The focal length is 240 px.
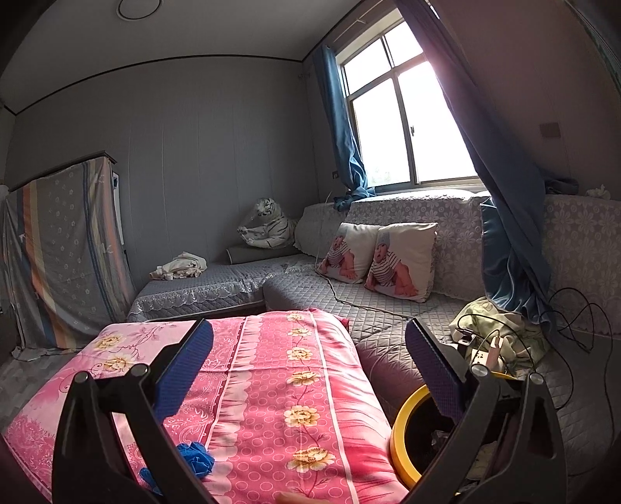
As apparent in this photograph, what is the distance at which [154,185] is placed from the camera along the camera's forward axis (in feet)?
6.60

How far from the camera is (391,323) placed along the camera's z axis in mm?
804

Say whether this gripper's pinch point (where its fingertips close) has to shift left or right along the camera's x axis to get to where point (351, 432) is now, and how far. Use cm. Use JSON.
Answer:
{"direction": "right", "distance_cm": 5.3}

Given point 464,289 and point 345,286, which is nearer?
point 464,289

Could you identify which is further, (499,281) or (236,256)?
(236,256)

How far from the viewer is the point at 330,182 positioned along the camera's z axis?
8.433 ft

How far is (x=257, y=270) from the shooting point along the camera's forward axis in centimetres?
185.3

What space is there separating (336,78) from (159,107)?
194.5cm

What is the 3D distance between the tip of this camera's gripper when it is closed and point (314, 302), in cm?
95.7

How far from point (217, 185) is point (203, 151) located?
415mm

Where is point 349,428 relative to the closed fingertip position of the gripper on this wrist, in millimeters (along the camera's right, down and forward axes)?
(53, 203, 125)

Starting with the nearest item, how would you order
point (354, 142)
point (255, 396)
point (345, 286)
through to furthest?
1. point (255, 396)
2. point (345, 286)
3. point (354, 142)

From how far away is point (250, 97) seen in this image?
2350mm

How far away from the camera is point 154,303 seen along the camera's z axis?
51.17 inches

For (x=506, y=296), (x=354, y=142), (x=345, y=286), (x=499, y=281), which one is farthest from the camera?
(x=354, y=142)

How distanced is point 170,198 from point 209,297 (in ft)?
4.34

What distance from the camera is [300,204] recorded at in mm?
2739

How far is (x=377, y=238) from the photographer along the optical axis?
134.9cm

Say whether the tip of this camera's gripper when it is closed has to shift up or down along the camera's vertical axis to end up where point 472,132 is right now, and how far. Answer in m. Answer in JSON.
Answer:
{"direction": "up", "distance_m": 0.568}

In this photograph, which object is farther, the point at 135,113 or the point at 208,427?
the point at 135,113

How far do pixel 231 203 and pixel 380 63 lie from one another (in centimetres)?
210.5

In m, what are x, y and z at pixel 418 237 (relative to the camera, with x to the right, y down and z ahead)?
(0.510, -0.069, 1.039)

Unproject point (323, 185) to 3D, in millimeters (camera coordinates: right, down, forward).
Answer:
(159, -775, 2704)

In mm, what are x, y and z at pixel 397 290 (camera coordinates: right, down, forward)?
(406, 181, 1050)

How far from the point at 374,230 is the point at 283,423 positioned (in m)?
1.25

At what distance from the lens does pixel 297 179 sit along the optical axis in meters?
2.70

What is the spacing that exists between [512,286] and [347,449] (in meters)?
0.72
